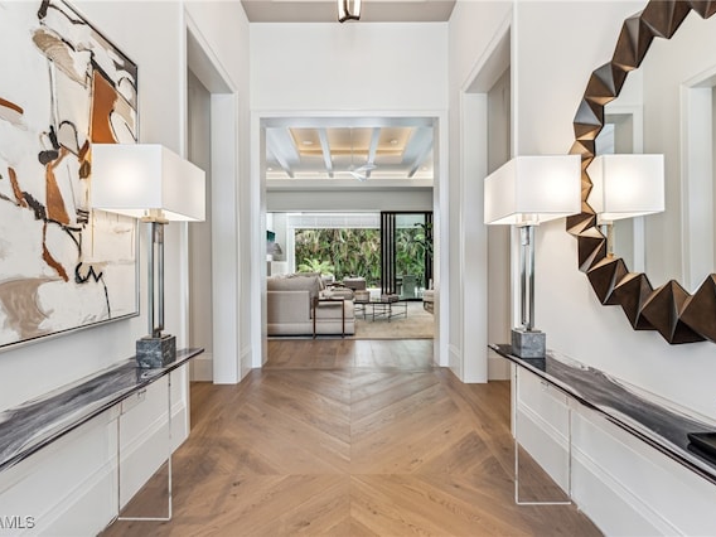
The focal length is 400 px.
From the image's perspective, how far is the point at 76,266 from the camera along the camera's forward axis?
1537mm

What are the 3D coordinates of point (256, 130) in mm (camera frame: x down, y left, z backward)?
(-1471, 1085, -4273)

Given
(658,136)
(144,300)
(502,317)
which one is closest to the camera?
(658,136)

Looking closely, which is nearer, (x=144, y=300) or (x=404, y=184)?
(x=144, y=300)

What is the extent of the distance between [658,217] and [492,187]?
2.72 feet

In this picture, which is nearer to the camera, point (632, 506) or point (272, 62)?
point (632, 506)

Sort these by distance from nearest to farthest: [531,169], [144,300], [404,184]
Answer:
[531,169], [144,300], [404,184]

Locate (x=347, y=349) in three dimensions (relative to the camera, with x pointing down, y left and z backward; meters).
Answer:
(1.05, 0.14, -5.18)

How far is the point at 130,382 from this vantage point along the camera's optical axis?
156 centimetres

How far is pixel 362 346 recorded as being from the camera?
541 cm

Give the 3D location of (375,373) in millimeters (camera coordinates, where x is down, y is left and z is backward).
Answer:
(1061, -168, -4063)

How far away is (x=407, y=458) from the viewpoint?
2.34 meters

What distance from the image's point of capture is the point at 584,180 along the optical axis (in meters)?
1.76

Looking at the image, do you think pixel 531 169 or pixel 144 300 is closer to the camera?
pixel 531 169

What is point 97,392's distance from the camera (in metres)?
1.43

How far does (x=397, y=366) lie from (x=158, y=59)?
3.44 m

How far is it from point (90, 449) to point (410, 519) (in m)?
1.40

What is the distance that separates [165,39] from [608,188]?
8.13 feet

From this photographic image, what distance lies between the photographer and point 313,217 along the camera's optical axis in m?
11.6

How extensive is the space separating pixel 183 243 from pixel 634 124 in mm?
2457

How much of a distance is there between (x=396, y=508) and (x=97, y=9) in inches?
101

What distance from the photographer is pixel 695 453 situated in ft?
3.23

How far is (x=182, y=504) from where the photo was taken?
1889 mm
